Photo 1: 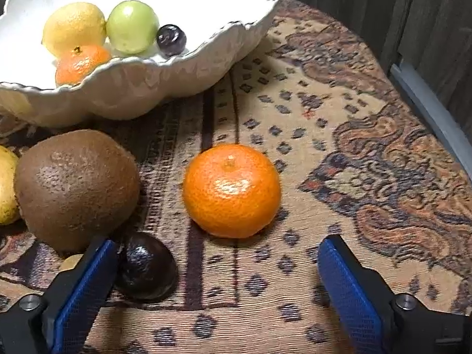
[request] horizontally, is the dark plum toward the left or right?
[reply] left
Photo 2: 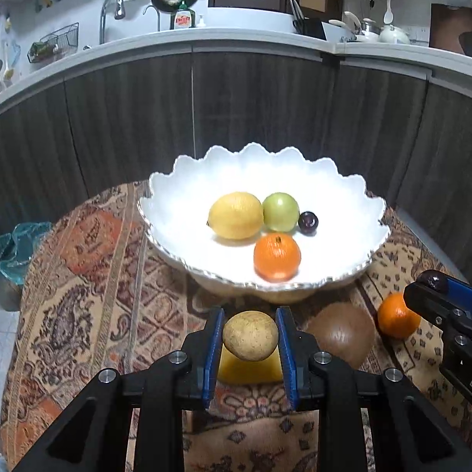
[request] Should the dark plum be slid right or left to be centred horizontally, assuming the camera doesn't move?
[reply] left
